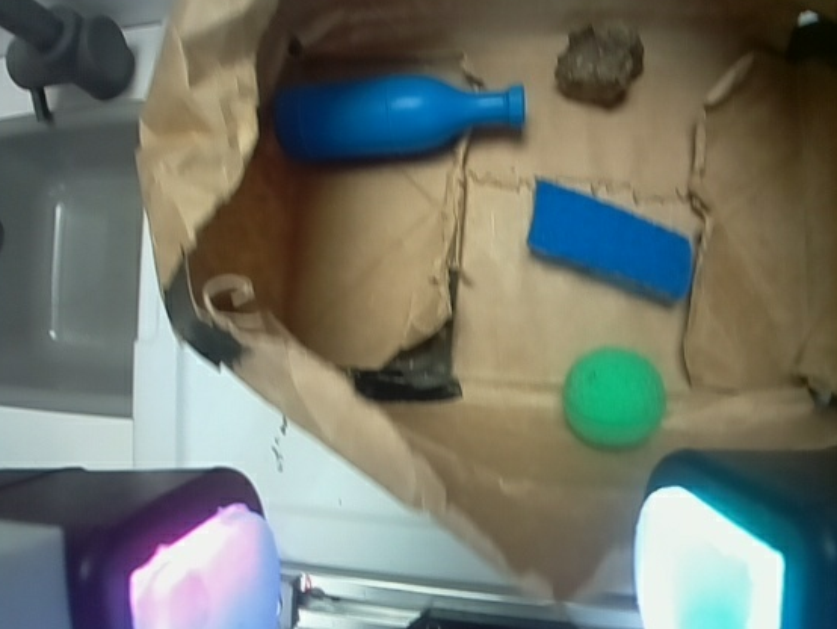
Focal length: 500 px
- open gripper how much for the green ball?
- roughly 1.6 inches
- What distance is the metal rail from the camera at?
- roughly 9.3 inches
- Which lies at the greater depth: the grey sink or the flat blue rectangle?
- the grey sink
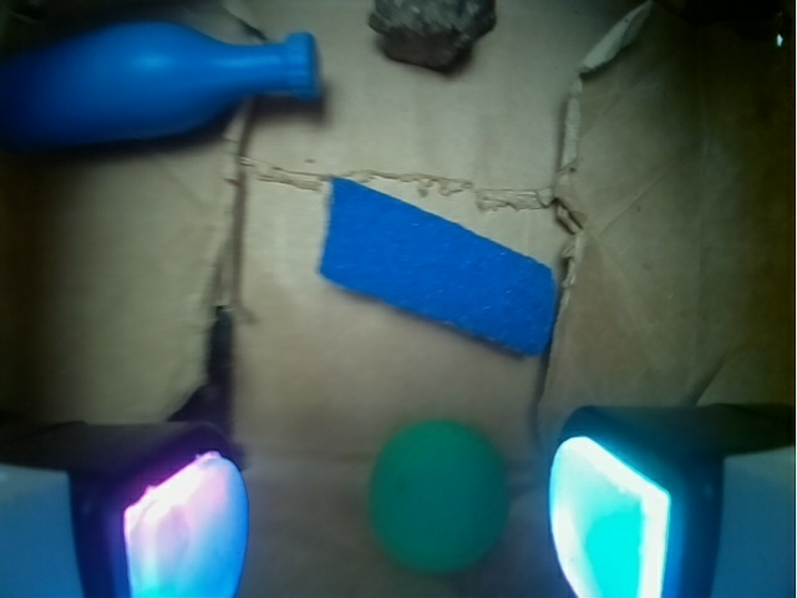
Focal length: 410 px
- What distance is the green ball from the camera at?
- roughly 4.2 inches
